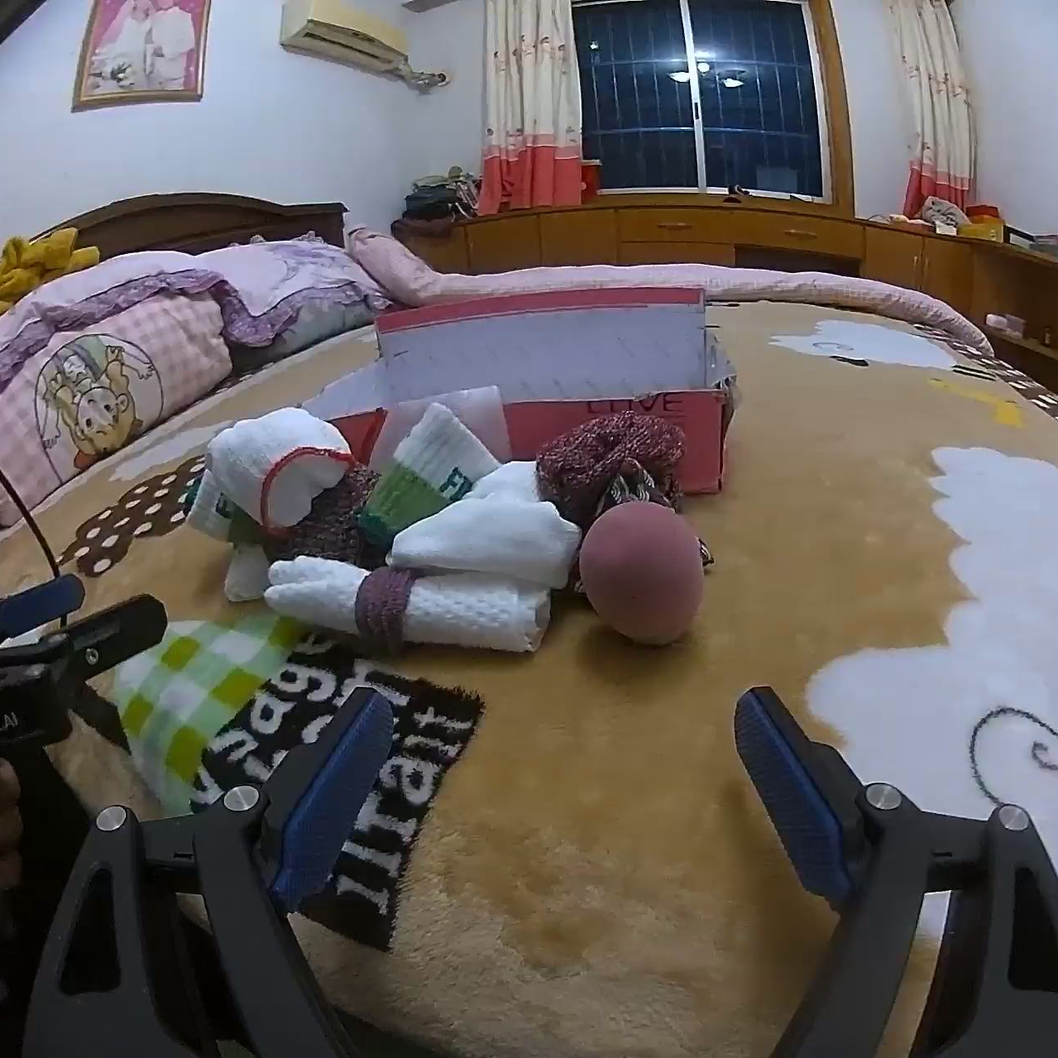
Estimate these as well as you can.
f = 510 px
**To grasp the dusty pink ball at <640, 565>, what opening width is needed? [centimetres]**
3.7 centimetres

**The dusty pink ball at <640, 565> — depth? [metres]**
0.145 metres

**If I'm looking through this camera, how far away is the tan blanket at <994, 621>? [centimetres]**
14.5 centimetres

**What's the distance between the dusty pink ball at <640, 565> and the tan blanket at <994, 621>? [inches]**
5.8 inches

